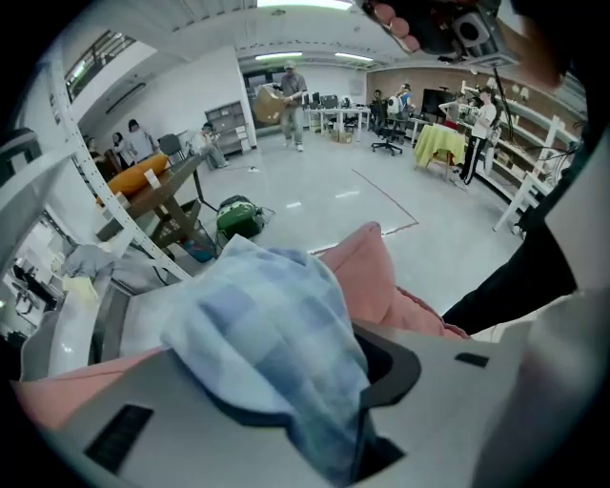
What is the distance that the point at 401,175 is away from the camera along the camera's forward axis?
158.8cm

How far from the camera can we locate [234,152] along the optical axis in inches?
128.95

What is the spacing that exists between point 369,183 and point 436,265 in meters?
1.114

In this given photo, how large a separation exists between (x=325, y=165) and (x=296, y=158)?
2.077ft

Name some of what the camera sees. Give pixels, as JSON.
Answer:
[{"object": "cloth", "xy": [272, 334]}, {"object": "seat", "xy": [374, 273]}]

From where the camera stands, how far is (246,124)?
8.830 ft

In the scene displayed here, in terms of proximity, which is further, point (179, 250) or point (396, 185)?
point (396, 185)

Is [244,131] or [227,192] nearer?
[227,192]

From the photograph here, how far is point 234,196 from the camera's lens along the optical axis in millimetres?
1096

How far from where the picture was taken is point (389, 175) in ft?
5.214

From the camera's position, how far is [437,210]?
1.125 metres

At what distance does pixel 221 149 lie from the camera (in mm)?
2958

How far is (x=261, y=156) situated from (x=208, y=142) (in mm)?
1196

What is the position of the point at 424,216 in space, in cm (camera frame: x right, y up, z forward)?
(106.7, 26.1, 108.4)

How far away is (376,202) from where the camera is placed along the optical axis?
49.57 inches

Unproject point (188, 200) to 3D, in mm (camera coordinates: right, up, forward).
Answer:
(-1888, 711, 1839)

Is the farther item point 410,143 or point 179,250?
point 410,143

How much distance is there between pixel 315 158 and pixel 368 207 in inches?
58.59
